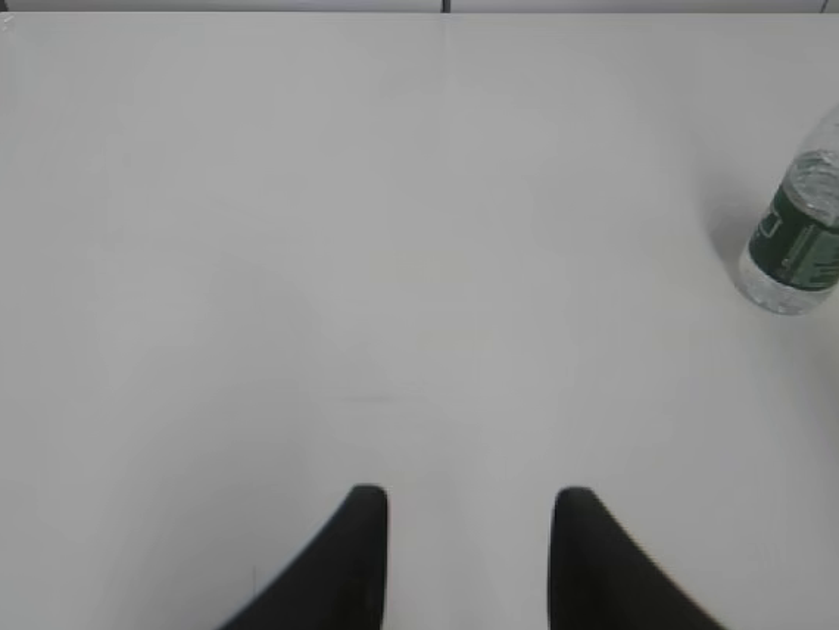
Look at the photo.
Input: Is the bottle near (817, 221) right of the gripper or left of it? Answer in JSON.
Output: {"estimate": "right"}
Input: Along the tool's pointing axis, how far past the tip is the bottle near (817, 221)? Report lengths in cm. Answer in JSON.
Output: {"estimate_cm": 30.1}
